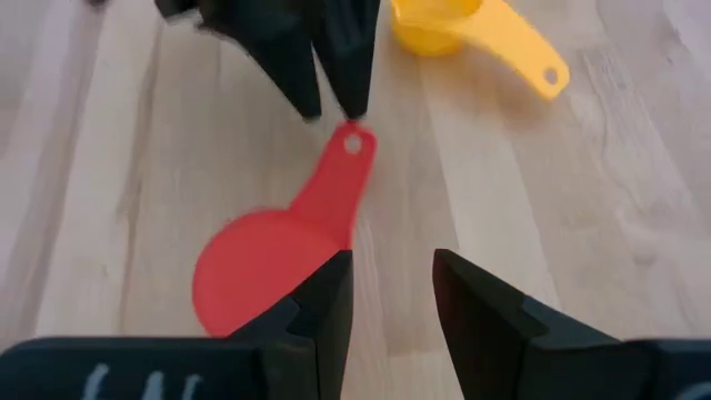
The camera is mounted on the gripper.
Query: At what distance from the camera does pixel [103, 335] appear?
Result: About 19.6 cm.
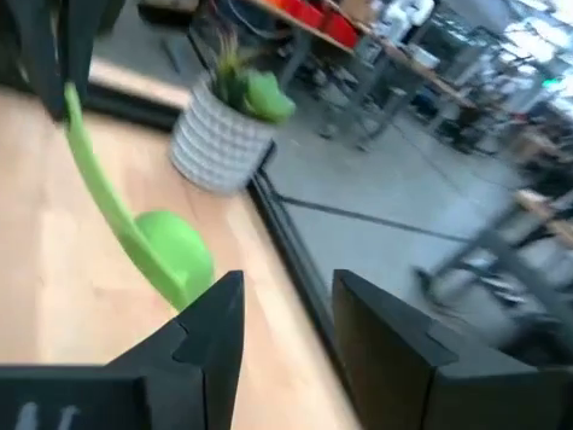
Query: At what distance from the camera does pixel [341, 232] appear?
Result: About 253.6 cm.
